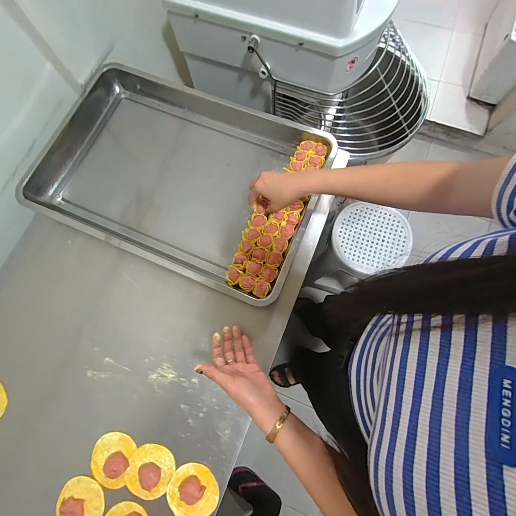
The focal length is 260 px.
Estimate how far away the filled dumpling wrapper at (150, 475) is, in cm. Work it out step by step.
Opposite edges: (161, 445), (138, 497)
Real span: about 9.8 cm
Span in pixels = sqrt((161 - 138)^2 + (497 - 445)^2) = 57 px
Distance = focal length * real span / span in pixels = 260 * 9.8 / 57 = 44.7 cm
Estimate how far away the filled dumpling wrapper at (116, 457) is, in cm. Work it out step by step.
Opposite edges: (121, 432), (103, 486)
Real span: about 10.0 cm
Span in pixels = sqrt((121 - 103)^2 + (486 - 432)^2) = 57 px
Distance = focal length * real span / span in pixels = 260 * 10.0 / 57 = 45.6 cm
